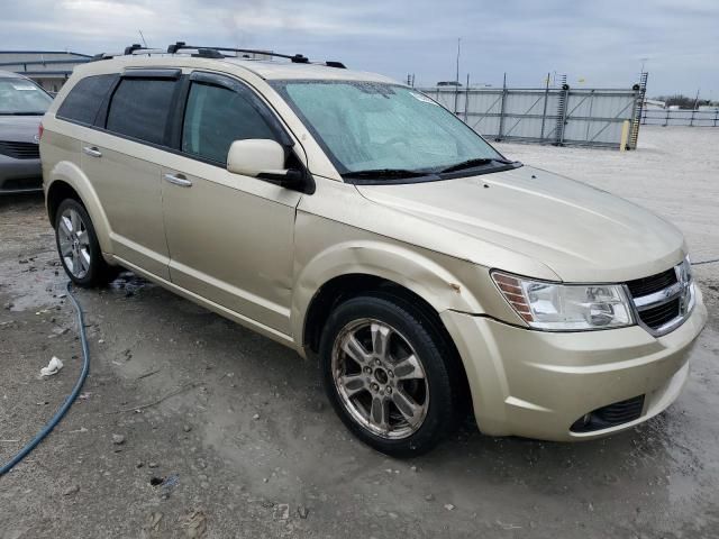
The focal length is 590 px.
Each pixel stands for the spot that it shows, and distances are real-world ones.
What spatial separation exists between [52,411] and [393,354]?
75.2 inches

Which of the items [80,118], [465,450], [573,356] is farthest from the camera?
[80,118]

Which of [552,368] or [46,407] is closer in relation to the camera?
[552,368]

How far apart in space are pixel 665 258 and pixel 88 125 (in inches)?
159

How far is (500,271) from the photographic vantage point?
2328mm

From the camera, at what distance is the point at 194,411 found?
326cm

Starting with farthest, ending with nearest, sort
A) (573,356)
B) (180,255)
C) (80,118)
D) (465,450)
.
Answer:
(80,118), (180,255), (465,450), (573,356)

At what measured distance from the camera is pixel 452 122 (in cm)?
399

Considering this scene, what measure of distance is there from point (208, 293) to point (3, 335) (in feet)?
5.60

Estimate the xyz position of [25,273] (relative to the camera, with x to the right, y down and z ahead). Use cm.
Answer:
(-311, 4, 552)

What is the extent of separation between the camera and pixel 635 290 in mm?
2439

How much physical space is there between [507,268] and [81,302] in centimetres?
372

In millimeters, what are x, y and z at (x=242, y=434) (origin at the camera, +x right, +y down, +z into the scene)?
(-607, 852, 3068)

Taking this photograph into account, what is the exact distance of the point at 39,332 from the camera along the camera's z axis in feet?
13.8

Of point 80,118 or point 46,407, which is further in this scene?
point 80,118

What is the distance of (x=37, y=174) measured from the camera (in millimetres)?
7957

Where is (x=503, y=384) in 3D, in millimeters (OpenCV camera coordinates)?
(579, 462, 2377)

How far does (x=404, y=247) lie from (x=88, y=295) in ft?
11.1

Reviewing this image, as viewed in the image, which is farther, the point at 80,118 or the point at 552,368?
the point at 80,118

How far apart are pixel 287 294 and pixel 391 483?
1077 mm

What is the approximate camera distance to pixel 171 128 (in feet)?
12.3

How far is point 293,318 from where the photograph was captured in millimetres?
3098

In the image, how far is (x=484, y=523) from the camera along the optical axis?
98.0 inches
